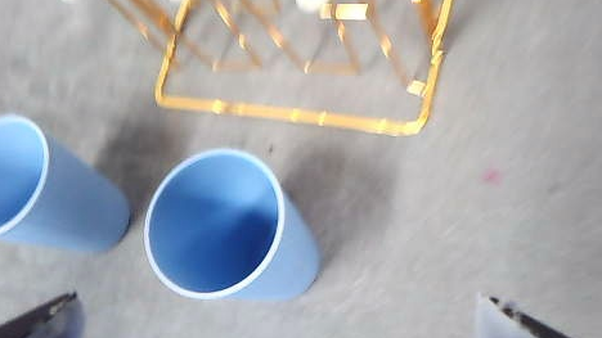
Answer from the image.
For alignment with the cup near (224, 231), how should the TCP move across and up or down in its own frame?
1.8 inches left and 3.5 inches down.
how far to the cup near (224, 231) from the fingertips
10.1 inches.
